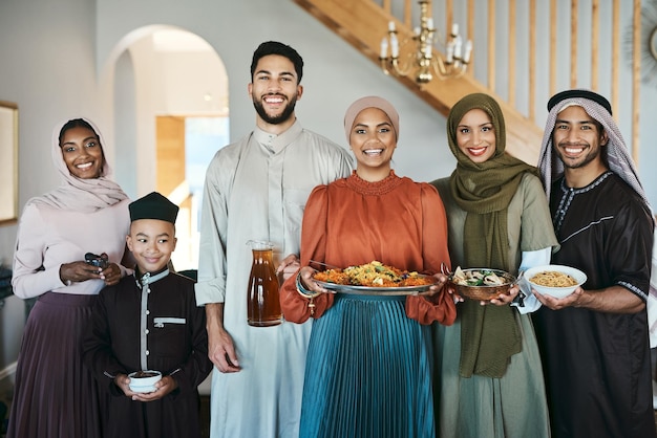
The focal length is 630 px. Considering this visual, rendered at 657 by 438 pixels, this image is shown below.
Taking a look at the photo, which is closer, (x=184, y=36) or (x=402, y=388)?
(x=402, y=388)

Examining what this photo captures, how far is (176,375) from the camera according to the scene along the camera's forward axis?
2006 mm

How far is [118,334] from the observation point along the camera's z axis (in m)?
2.09

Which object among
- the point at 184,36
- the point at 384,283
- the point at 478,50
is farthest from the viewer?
the point at 184,36

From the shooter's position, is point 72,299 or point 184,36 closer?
point 72,299

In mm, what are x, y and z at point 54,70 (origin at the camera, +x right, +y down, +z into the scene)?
(-1987, -1075, 4543)

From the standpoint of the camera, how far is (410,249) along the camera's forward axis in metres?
1.89

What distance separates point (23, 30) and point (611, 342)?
394cm

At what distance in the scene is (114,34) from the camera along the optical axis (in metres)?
5.29

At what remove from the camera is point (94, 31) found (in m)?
5.26

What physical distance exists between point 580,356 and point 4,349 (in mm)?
3525

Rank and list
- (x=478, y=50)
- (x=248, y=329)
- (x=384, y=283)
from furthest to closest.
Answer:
1. (x=478, y=50)
2. (x=248, y=329)
3. (x=384, y=283)

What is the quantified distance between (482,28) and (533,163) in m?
1.26

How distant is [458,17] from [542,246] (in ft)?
12.2

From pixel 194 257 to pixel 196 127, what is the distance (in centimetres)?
249

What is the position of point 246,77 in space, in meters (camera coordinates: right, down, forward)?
(-0.67, -1.16, 5.12)

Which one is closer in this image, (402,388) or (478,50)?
(402,388)

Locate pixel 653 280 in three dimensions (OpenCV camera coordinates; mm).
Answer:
(1081, 204, 2088)

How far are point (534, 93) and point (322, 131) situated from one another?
1714 mm

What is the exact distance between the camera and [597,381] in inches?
77.5

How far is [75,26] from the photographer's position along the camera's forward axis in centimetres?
485

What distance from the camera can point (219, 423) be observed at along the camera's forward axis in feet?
6.73

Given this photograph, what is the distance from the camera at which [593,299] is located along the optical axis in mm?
1860
